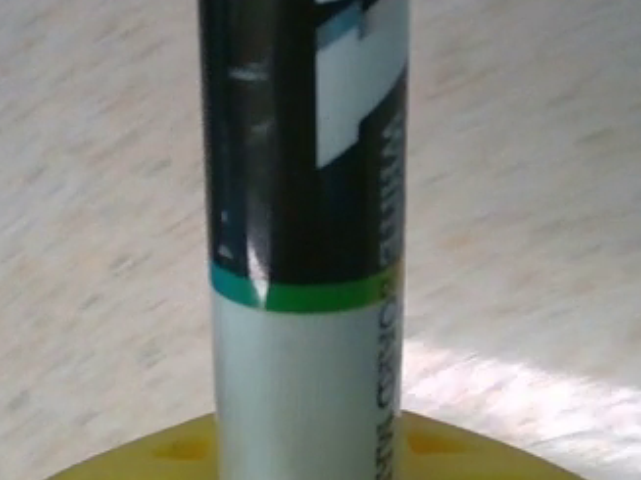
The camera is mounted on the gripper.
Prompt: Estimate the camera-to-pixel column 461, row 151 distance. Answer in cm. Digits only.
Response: 15.6

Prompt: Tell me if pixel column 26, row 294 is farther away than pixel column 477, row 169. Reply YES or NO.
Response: YES

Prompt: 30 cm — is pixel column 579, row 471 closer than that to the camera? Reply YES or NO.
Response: YES

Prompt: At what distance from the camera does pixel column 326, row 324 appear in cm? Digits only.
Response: 5.5

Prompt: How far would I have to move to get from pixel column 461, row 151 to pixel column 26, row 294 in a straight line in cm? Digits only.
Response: 14.1

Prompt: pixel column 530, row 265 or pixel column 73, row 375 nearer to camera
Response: pixel column 530, row 265

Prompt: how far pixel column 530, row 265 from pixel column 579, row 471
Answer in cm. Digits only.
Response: 4.2

